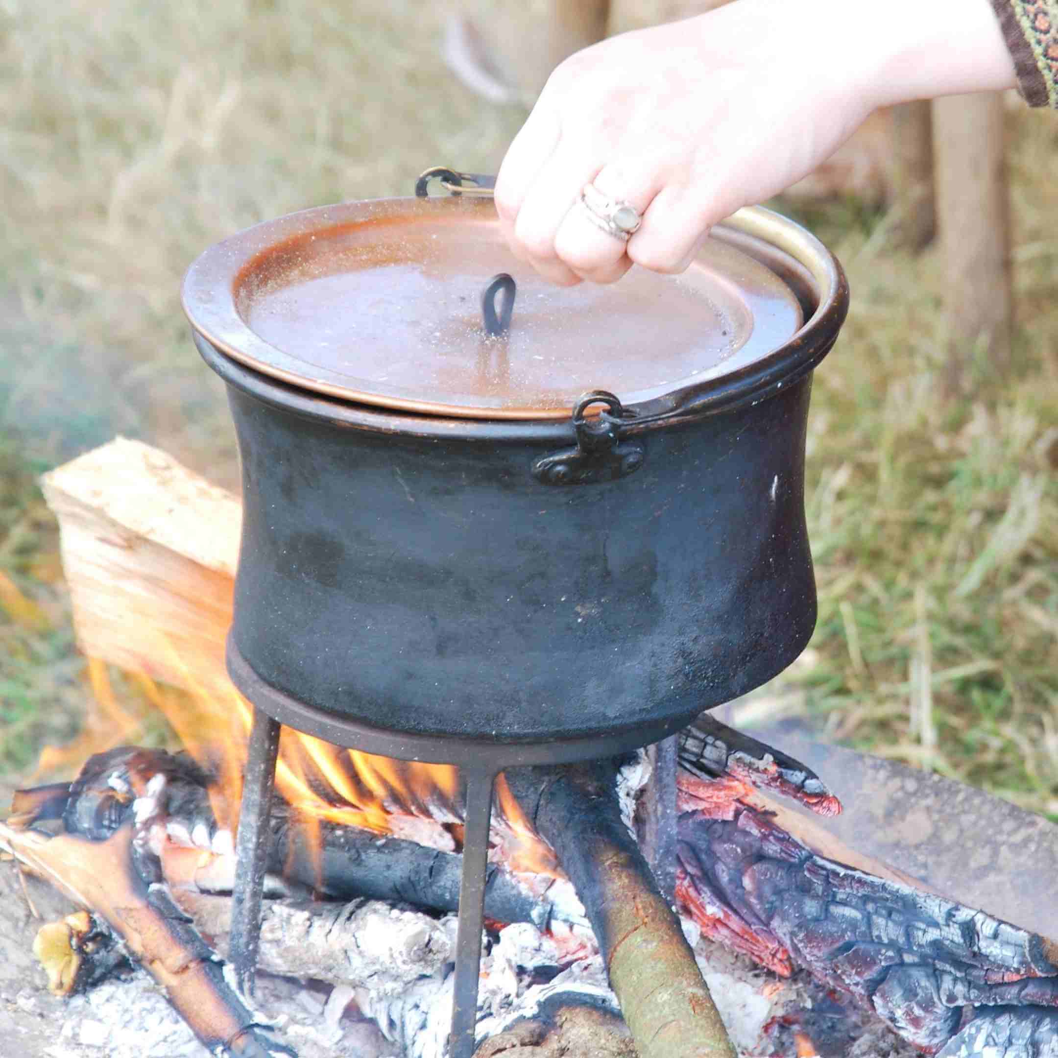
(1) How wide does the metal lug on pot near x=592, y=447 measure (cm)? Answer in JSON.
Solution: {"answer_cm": 3.3}
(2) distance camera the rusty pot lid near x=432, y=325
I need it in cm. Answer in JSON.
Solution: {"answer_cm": 73.9}
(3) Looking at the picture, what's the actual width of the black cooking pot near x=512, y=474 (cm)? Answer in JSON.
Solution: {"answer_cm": 18.6}
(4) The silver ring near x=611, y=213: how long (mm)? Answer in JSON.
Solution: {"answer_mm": 20}
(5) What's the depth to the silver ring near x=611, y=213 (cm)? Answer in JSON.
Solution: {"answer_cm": 64.1}
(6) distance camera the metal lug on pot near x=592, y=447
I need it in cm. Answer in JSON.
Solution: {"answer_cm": 64.4}
